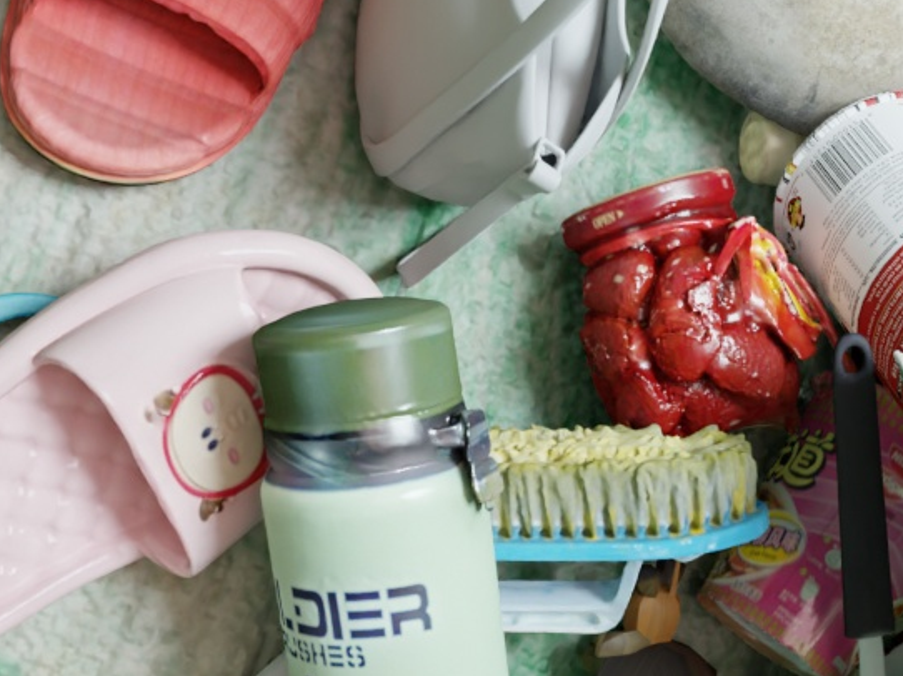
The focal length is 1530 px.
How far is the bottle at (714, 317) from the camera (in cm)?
60.0
